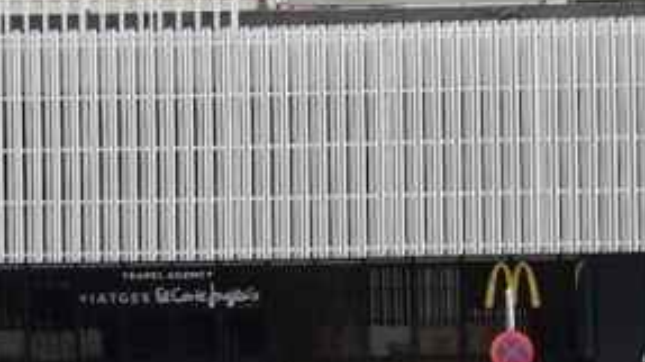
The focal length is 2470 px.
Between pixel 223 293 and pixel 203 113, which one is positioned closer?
pixel 203 113

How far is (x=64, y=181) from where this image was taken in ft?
114

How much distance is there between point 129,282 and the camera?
1613 inches

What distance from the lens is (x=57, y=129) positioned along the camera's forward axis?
114ft

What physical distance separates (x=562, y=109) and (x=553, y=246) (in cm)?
193

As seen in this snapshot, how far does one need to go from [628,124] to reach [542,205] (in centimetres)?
164

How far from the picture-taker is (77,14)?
115ft

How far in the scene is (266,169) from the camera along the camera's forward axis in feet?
114

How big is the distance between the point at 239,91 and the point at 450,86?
2.97 metres

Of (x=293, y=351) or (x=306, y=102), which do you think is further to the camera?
(x=293, y=351)

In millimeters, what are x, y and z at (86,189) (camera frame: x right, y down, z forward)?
(-3330, 126, 34822)

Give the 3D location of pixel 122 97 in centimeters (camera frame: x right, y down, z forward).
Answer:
(-282, -117, 3484)

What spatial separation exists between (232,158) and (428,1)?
3847 millimetres

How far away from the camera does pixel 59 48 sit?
34748 mm

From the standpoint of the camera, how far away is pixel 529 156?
115 ft

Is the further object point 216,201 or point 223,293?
point 223,293

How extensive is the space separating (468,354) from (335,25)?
28.7 ft

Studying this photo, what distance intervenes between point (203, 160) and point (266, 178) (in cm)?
92

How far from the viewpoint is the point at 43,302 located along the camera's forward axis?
41.3 m

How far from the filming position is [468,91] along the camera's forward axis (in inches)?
1375

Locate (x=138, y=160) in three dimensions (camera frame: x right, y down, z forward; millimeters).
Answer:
(-2598, -286, 34833)
